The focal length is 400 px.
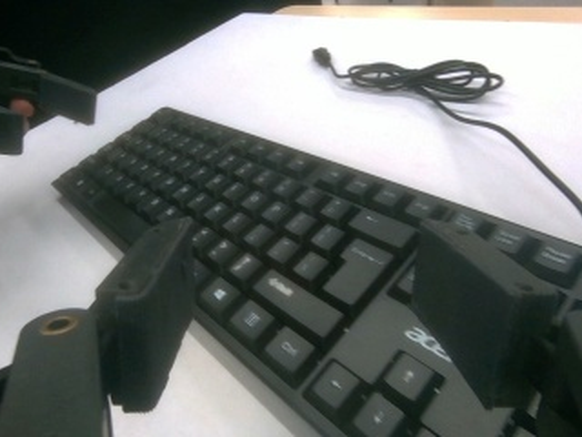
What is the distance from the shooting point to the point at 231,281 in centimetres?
20.3

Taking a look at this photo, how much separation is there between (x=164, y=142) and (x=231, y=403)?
0.723 feet

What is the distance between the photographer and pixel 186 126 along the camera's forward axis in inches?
13.02

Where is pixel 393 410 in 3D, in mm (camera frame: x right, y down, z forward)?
(36, 68, 141)

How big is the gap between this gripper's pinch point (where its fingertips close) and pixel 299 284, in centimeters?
8.4

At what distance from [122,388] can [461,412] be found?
117 mm

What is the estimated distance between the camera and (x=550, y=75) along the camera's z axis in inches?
12.14

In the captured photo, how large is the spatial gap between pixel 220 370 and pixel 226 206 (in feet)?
0.32

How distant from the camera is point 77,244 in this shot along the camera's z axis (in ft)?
0.92

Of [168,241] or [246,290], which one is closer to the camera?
[168,241]

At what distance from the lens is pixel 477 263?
0.08m

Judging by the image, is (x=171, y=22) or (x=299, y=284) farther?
(x=171, y=22)

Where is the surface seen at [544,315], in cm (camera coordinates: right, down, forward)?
(4.3, 1.7, 6.9)

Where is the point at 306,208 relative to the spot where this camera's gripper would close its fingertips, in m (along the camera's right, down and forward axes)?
(0.006, -0.012, 0.111)

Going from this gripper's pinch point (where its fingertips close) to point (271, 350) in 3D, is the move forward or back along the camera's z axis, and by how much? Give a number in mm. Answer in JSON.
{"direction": "forward", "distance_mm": 53}

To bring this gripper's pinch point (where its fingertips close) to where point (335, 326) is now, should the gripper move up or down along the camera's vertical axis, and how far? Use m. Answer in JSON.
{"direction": "down", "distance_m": 0.039}

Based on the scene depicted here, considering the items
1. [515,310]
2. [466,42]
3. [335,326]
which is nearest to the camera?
[515,310]

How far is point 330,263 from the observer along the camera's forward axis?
0.19 m

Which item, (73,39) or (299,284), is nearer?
(299,284)

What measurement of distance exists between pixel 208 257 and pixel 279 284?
0.05 meters

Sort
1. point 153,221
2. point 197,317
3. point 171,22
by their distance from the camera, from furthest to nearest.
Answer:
point 171,22 > point 153,221 > point 197,317

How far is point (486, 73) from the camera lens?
0.970 ft

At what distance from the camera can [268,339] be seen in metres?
0.17

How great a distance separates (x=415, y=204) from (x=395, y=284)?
0.165 feet

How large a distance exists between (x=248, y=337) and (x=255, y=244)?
5.4 cm

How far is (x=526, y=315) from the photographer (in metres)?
0.07

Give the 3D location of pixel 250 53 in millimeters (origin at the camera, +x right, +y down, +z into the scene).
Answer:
(-52, -205, 489)
